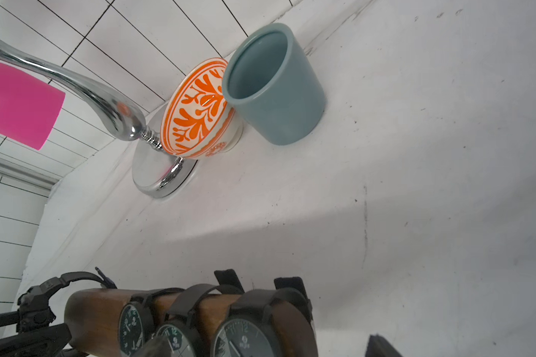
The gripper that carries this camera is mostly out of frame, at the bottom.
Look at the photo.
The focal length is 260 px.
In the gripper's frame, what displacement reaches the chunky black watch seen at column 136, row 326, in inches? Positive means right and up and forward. (-3.4, -2.1, 2.2)
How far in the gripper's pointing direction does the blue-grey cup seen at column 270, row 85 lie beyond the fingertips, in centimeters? 15.6
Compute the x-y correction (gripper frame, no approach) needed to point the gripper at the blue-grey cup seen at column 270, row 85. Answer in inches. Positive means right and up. (0.1, 3.1)
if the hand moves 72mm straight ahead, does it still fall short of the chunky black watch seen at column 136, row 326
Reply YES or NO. NO.
